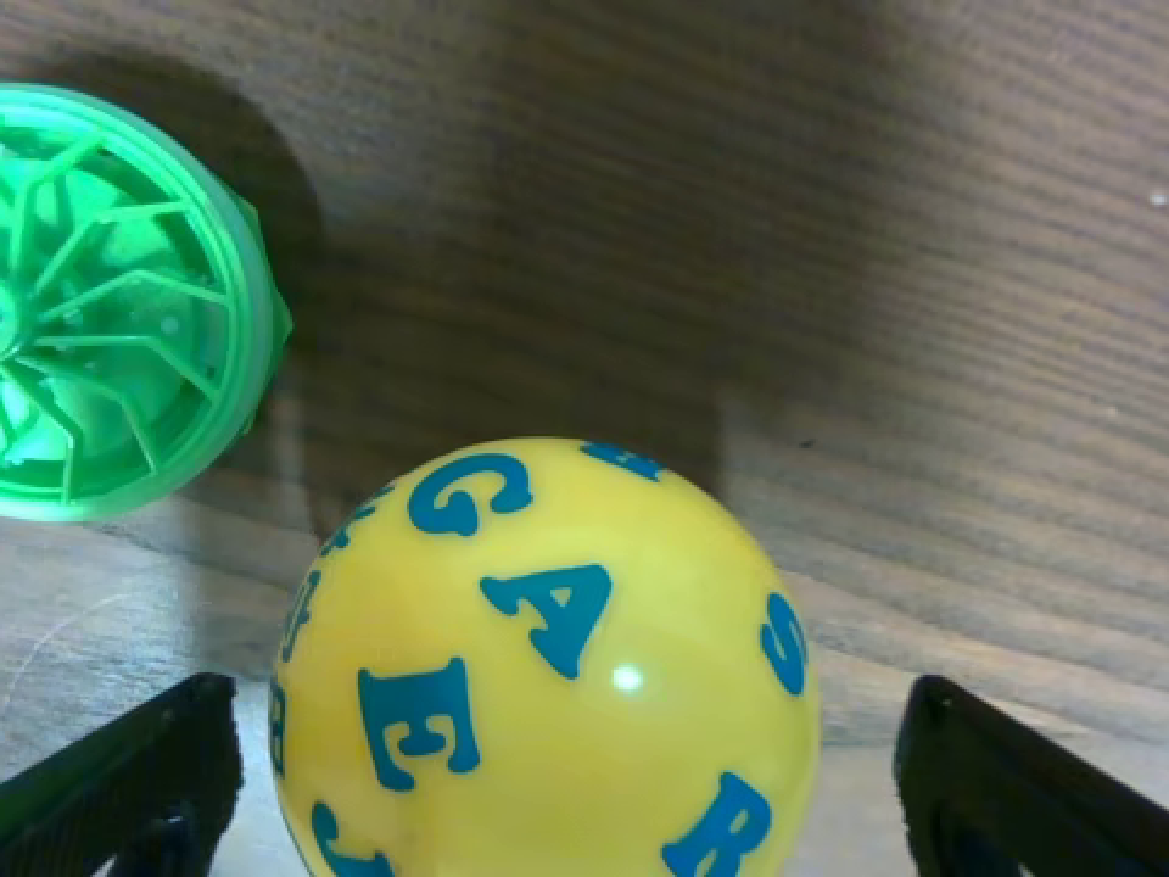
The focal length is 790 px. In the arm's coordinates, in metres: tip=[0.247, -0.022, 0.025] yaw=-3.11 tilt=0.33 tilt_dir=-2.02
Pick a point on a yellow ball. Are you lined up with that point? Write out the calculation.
Yellow ball: at (546, 697)
Spot straight below the gripper: (549, 720)
Offset right in the image ≈ -0.004 m
Offset up in the image ≈ 0.014 m
Image right, in the arm's axes = (cos(yaw), sin(yaw)) = (cos(-3.11), sin(-3.11)) = (-1.000, -0.032)
Image up, in the arm's axes = (-sin(yaw), cos(yaw)) = (0.032, -1.000)
Move = offset right × image right + offset up × image up = -0.004 × (-1.000, -0.032) + 0.014 × (0.032, -1.000) = (0.004, -0.014) m
New position = tip + move = (0.247, -0.022) + (0.004, -0.014) = (0.251, -0.036) m
Distance to move = √(0.004² + (-0.014)²) = 0.015 m
Lined up (within 0.02 m)? 0.015 < 0.02, so yes
